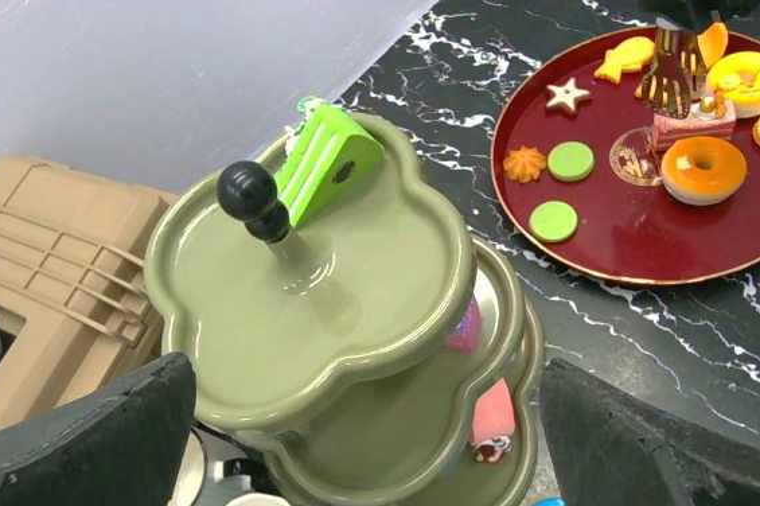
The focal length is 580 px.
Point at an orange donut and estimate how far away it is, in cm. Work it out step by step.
Position in the image: (702, 170)
Edges: (661, 171), (747, 171)
Apparent span = 747 - 661 = 86 px
Actual span ~ 7.1 cm
Distance = focal length * actual span / apparent span = 580 * 7.1 / 86 = 47.9 cm
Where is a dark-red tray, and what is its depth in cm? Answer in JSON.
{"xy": [620, 237], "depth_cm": 54.1}
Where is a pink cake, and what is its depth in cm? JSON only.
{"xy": [491, 419], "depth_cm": 45.5}
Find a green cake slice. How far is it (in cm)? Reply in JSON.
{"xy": [326, 162], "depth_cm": 32.2}
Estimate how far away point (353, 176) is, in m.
0.35
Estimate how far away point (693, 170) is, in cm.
51.3
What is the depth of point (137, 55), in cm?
58.1
